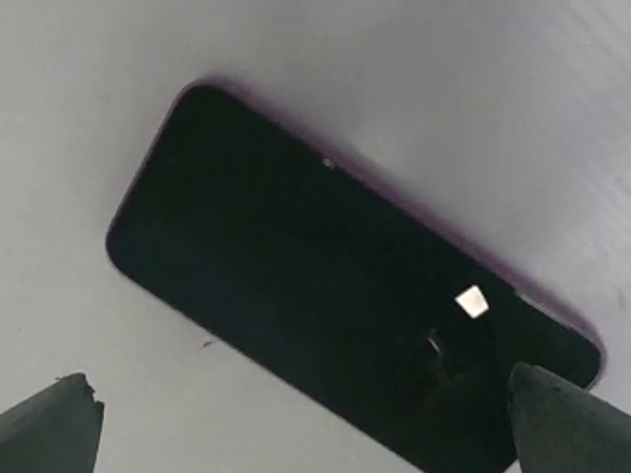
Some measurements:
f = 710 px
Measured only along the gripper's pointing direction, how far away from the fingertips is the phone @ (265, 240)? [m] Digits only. 0.068
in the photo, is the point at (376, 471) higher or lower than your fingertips lower
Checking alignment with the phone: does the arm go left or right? left
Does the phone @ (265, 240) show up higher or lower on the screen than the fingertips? higher
